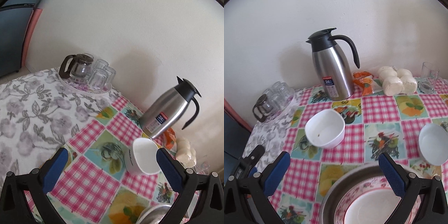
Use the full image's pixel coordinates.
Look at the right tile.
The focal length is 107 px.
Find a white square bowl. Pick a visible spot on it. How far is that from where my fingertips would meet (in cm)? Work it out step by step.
Where the fingertips would meet: pixel (334, 150), depth ≈ 12.9 cm
White square bowl: pixel (325, 129), depth ≈ 35.7 cm
Ahead = object depth - fingertip depth = 35.7 - 12.9 = 22.8 cm
Right of the fingertips ≈ -2.8 cm
Down from the fingertips ≈ -1.0 cm
Distance = √(ahead² + right² + down²) = √(22.8² + (-2.8)² + (-1.0)²) = 23.0 cm
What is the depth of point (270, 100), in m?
0.461
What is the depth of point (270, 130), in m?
0.456
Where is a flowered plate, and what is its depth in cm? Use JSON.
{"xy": [366, 201], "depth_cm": 14.3}
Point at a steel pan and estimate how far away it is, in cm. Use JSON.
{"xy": [331, 194], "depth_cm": 18.5}
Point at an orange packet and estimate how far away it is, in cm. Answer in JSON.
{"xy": [363, 81], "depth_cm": 38.5}
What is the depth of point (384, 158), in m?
0.092
